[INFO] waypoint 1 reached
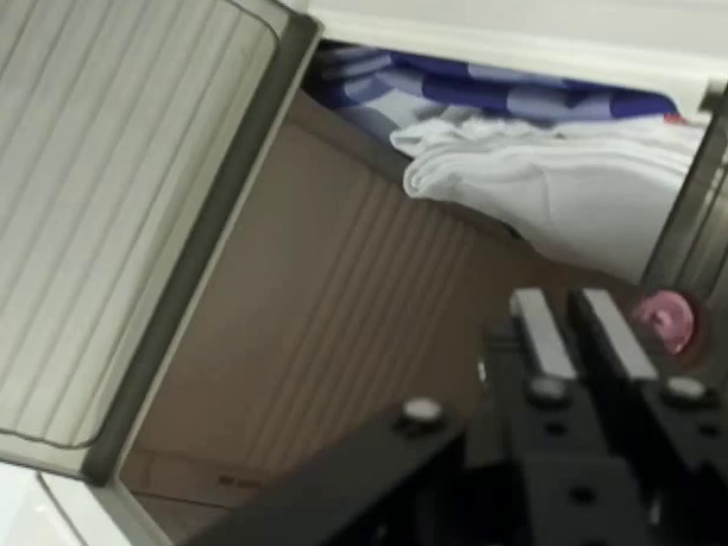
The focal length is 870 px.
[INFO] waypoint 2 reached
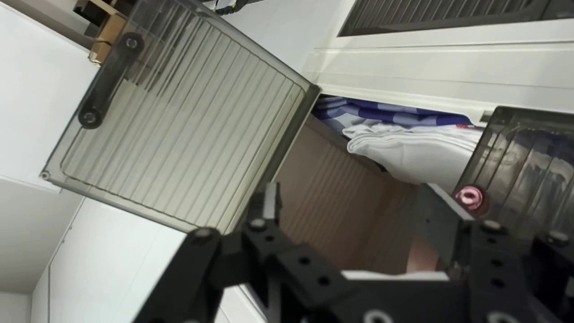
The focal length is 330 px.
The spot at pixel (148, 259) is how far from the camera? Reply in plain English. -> Depth: 119.9 cm.
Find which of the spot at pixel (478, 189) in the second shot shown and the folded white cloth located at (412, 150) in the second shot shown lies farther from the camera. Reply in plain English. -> Farther: the folded white cloth located at (412, 150) in the second shot shown
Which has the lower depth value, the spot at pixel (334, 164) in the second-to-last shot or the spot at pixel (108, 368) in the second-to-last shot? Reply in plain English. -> Looks like the spot at pixel (108, 368) in the second-to-last shot.
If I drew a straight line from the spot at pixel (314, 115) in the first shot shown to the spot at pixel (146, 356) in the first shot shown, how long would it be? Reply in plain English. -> Straight line: 13.4 cm.
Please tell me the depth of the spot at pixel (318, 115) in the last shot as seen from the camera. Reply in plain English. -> It's about 39.6 cm away.
